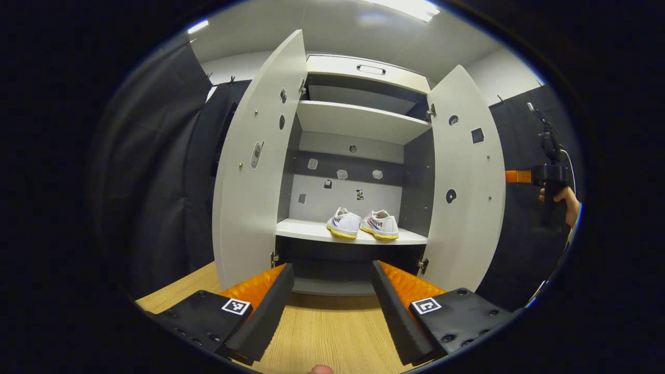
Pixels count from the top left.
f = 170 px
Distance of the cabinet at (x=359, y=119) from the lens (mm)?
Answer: 565 mm.
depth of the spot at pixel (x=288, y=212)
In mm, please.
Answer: 701 mm.
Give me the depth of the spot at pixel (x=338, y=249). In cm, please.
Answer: 75 cm.
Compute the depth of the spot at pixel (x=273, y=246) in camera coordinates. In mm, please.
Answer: 423 mm.
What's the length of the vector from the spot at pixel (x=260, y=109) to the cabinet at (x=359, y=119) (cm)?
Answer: 42 cm.
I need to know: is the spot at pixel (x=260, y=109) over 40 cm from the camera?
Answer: Nope.
